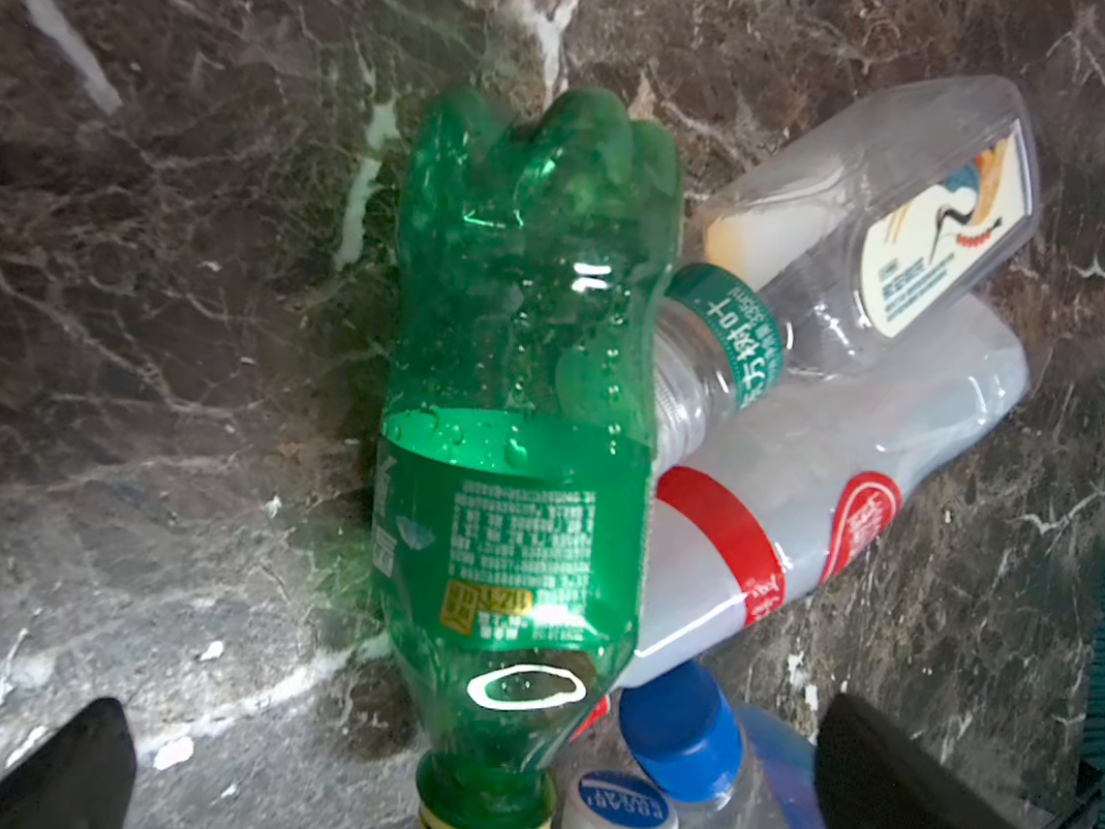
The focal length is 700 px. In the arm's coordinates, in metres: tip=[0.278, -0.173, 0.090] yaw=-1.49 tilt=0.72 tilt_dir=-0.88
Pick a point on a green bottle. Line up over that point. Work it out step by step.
Green bottle: pixel (539, 212)
Going straight down, the gripper lands at: (258, 555)
Offset right in the image ≈ 0.038 m
Offset up in the image ≈ 0.069 m
Image right, in the arm's axes = (cos(yaw), sin(yaw)) = (cos(-1.49), sin(-1.49)) = (0.081, -0.997)
Image up, in the arm's axes = (-sin(yaw), cos(yaw)) = (0.997, 0.081)
Move = offset right × image right + offset up × image up = 0.038 × (0.081, -0.997) + 0.069 × (0.997, 0.081) = (0.072, -0.032) m
Target = tip + move = (0.278, -0.173) + (0.072, -0.032) = (0.350, -0.205) m
Length of the move = √(0.072² + (-0.032)²) = 0.079 m
Lined up before moving (within 0.02 m)? 0.079 ≥ 0.02, so no
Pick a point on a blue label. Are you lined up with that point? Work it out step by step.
Blue label: pixel (622, 798)
Going straight down, the gripper lands at: (258, 555)
Offset right in the image ≈ 0.086 m
Offset up in the image ≈ -0.074 m
Image right, in the arm's axes = (cos(yaw), sin(yaw)) = (cos(-1.49), sin(-1.49)) = (0.081, -0.997)
Image up, in the arm's axes = (-sin(yaw), cos(yaw)) = (0.997, 0.081)
Move = offset right × image right + offset up × image up = 0.086 × (0.081, -0.997) + (-0.074) × (0.997, 0.081) = (-0.067, -0.092) m
Target = tip + move = (0.278, -0.173) + (-0.067, -0.092) = (0.211, -0.265) m
Length of the move = √((-0.067)² + (-0.092)²) = 0.114 m
Lined up (within 0.02 m)? 0.114 ≥ 0.02, so no
